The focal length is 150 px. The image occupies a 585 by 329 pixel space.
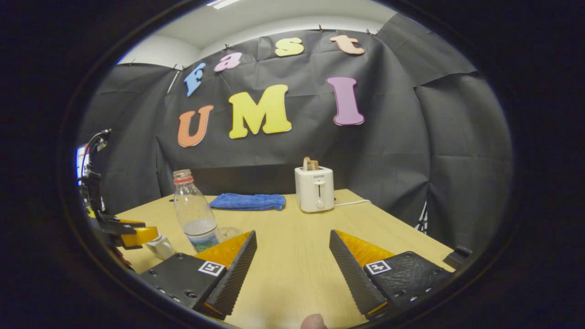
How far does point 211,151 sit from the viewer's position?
690 mm

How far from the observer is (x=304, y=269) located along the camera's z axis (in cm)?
19.4

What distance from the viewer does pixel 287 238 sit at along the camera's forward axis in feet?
1.006

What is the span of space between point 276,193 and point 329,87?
24.57 inches

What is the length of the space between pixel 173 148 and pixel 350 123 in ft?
3.468

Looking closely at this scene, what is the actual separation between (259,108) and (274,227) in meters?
0.597

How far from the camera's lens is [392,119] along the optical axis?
1.666 ft

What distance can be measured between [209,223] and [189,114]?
0.932 m

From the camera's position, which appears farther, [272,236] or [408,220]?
[408,220]

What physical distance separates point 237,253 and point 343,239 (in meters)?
0.093

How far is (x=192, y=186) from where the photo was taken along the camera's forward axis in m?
0.155

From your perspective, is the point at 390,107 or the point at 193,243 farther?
the point at 390,107

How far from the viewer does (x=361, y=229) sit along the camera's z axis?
30.7 cm

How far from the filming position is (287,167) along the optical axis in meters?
0.642

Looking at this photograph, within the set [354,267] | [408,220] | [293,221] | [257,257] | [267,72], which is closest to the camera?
[354,267]

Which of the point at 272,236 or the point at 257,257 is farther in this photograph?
the point at 272,236

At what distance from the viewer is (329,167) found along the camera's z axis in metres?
0.622

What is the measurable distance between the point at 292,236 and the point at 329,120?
521mm

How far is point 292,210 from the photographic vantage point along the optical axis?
0.480m

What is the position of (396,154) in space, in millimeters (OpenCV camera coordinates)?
(443, -69, 515)

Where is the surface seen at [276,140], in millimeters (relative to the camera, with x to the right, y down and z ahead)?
(-76, -143, 639)

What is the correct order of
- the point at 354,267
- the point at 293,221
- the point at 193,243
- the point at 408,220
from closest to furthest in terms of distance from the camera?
1. the point at 354,267
2. the point at 193,243
3. the point at 293,221
4. the point at 408,220

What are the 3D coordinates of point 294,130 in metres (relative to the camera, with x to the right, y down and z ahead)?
(0.006, -0.190, 0.621)
